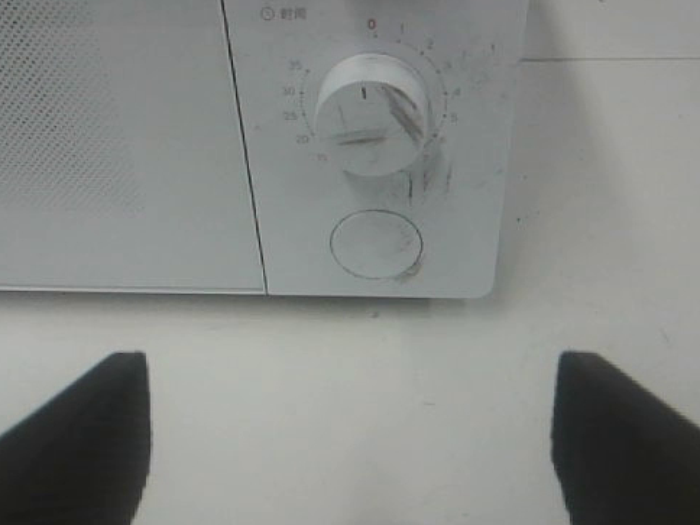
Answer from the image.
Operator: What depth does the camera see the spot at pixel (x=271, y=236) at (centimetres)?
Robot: 28.4 centimetres
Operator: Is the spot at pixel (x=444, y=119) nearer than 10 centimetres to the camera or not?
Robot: no
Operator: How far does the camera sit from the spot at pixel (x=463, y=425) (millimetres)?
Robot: 276 millimetres
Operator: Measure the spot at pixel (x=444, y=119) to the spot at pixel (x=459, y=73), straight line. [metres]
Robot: 0.018 metres
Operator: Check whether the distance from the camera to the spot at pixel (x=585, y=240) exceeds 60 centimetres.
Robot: no
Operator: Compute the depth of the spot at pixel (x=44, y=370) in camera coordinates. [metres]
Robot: 0.304 metres
